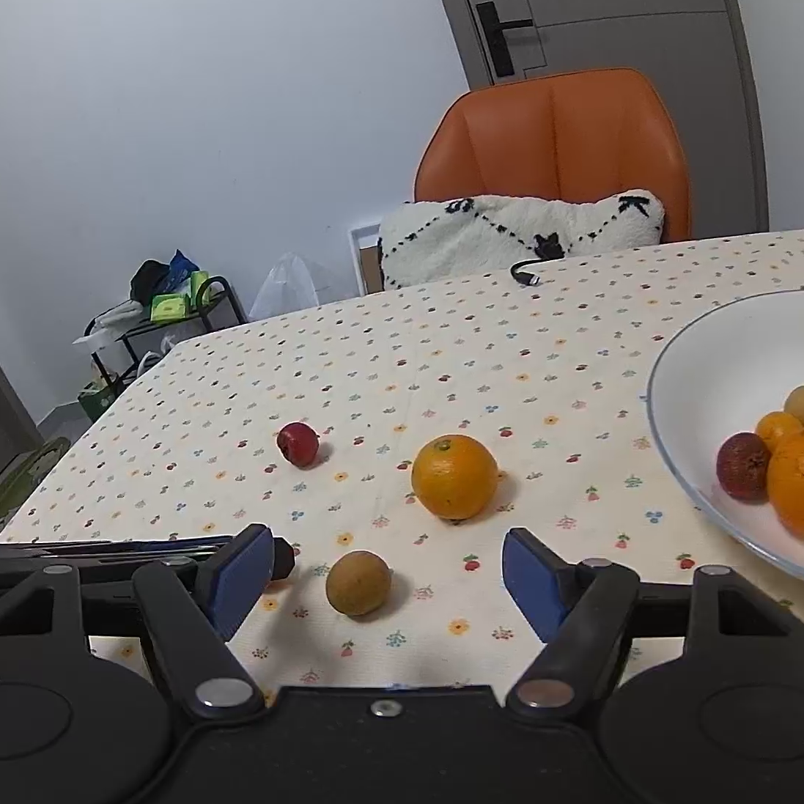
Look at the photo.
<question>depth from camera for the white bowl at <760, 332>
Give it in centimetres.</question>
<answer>24.7 cm</answer>
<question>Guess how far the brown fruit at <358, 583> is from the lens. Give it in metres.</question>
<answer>0.211 m</answer>
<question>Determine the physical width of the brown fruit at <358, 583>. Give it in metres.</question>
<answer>0.027 m</answer>
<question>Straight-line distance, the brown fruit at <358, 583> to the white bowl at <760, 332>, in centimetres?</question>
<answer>24.5 cm</answer>
